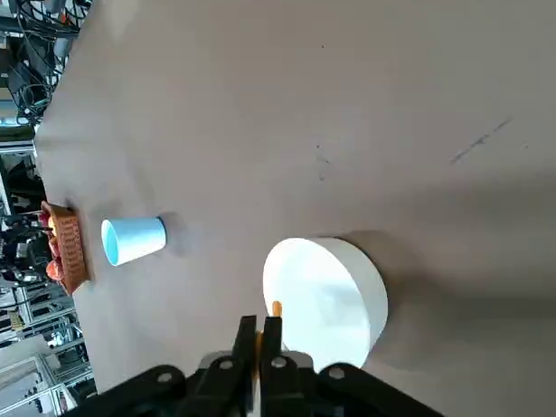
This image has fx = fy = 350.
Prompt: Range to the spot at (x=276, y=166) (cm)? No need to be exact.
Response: 36 cm

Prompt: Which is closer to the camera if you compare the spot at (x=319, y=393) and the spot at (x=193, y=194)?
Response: the spot at (x=319, y=393)

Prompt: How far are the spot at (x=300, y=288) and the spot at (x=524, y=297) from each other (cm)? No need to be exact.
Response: 17 cm

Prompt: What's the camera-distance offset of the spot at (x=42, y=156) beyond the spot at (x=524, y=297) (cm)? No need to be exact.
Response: 111 cm

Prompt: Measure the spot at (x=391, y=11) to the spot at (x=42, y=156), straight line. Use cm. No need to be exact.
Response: 145 cm

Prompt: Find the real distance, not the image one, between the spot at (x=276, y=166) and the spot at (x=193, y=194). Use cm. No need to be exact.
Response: 19 cm

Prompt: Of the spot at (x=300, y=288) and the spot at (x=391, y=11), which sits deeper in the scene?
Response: the spot at (x=300, y=288)

